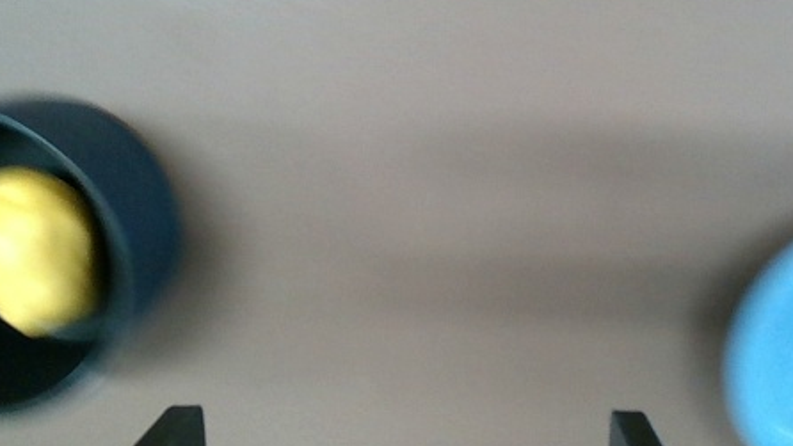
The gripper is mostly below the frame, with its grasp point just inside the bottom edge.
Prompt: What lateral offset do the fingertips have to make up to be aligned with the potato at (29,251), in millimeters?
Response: 224 mm to the left

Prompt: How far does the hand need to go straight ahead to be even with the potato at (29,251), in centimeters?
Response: 21.4 cm

